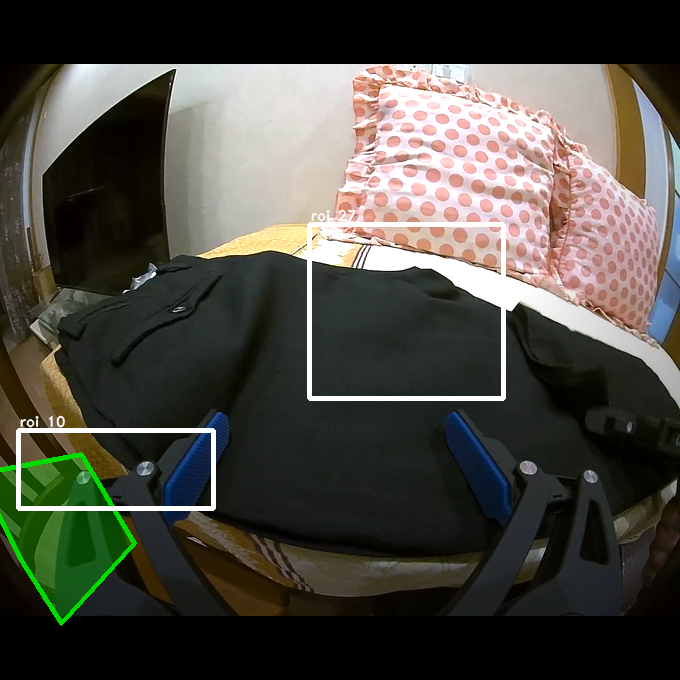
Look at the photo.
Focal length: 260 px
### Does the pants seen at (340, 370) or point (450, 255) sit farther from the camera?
point (450, 255)

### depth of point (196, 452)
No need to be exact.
77mm

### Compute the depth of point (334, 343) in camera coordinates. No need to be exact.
167mm

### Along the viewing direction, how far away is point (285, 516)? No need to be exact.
80mm

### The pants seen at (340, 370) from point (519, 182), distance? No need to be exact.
530mm

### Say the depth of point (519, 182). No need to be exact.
352mm

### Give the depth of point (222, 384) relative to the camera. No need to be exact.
121mm

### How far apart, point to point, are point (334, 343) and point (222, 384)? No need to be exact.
75mm

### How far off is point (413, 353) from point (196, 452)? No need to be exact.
134mm

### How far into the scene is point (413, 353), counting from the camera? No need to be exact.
162mm

